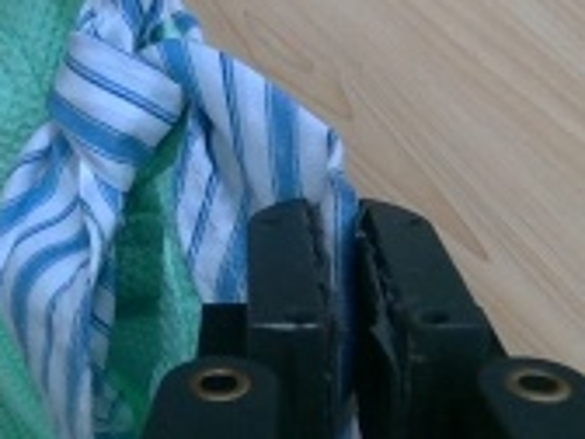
Input: Depth reading at the surface at [255, 426]? Answer in a sentence.
Output: Its depth is about 6.1 centimeters.
Input: In the actual world, the surface at [172, 259] is how far from the surface at [255, 426]? Tell me briefly.
Output: Around 4.2 centimeters.
Input: how far away is the surface at [137, 381] from the camera in this shot
Tell me briefly.
Output: Around 10.8 centimeters.
Input: the surface at [200, 203] further than 20 centimeters from cam
Yes or no?
Output: no
Input: Looking at this photo, is the surface at [172, 259] or the surface at [388, 148] farther from where the picture was taken? Tell me briefly.
Output: Farther: the surface at [388, 148]
Input: The surface at [349, 85] is how far from the camera? Tell me briefly.
Output: Depth: 29.3 centimeters.
